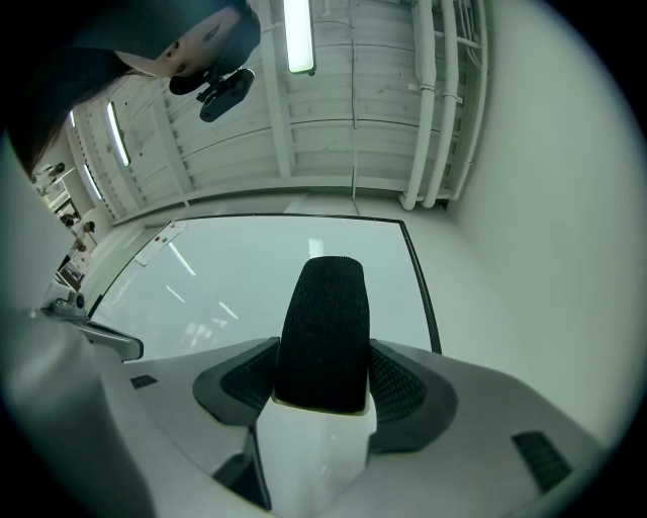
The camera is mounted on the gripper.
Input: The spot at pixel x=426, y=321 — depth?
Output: The depth is 0.250m.
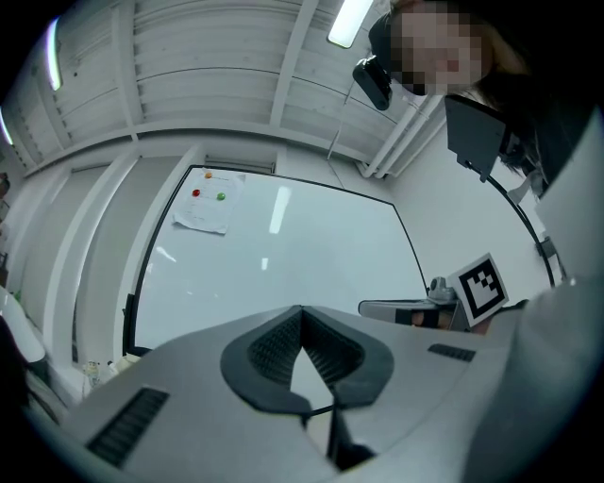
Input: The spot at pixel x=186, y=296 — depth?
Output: The depth is 0.314m.
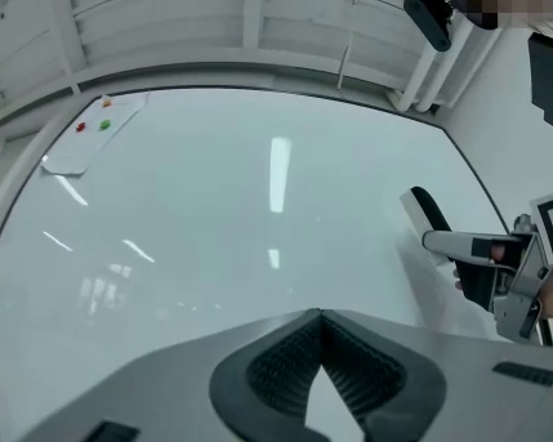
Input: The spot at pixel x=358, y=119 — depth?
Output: The depth is 0.442m.
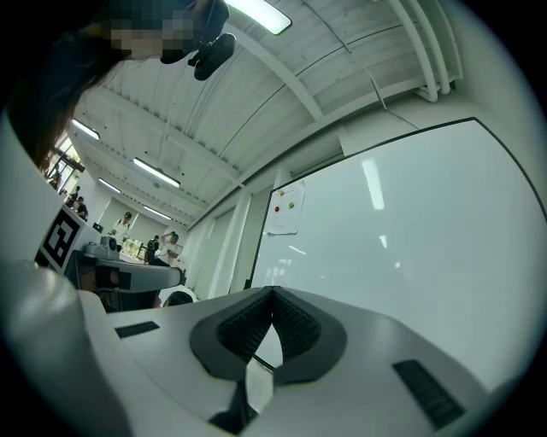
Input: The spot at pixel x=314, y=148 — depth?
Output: The depth is 1.368m.
